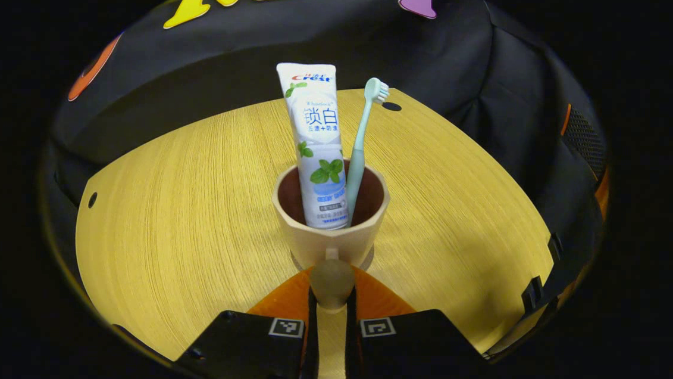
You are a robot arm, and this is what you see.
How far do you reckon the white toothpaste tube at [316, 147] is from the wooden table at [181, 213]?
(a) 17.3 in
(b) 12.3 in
b
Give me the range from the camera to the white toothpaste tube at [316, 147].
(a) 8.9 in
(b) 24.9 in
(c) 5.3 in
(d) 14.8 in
c
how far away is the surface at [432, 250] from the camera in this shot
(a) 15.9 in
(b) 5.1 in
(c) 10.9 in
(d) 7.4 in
c
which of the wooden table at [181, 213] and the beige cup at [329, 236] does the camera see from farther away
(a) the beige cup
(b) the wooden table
b
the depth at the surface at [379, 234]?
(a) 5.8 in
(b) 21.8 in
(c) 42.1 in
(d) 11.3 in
d
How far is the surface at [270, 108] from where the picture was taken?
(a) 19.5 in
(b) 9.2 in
a
